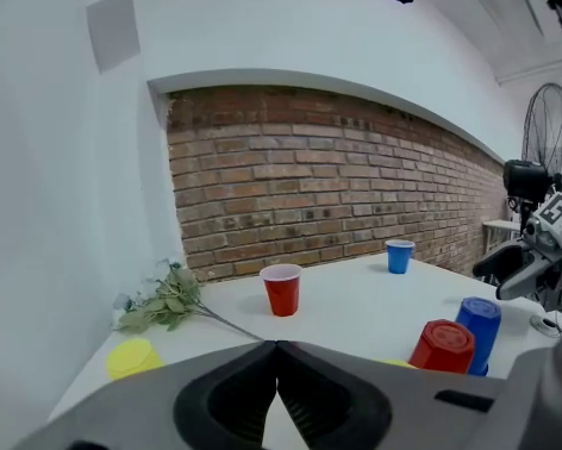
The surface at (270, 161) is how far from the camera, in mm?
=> about 691 mm
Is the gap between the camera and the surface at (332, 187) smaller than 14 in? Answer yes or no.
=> no
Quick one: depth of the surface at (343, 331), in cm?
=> about 22.8 cm
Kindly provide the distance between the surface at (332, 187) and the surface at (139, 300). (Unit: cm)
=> about 75.9 cm
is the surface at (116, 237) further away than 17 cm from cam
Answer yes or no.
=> yes
